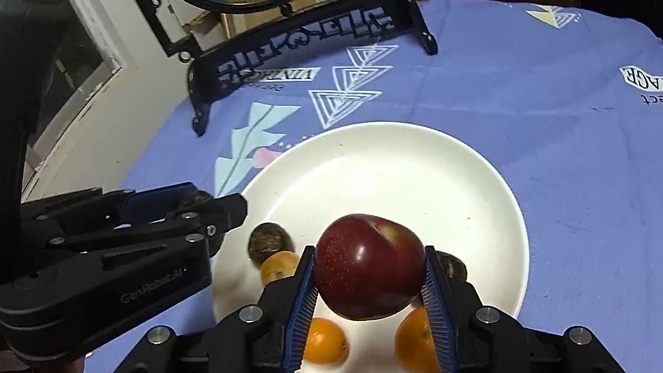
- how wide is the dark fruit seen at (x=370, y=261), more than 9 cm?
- No
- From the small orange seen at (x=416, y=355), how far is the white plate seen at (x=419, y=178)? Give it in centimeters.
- Approximately 16.0 cm
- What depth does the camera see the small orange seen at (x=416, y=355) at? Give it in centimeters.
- Approximately 16.7 cm
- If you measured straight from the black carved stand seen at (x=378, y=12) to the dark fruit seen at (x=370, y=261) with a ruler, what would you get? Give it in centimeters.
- Approximately 44.7 cm
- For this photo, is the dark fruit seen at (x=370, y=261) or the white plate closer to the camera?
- The dark fruit
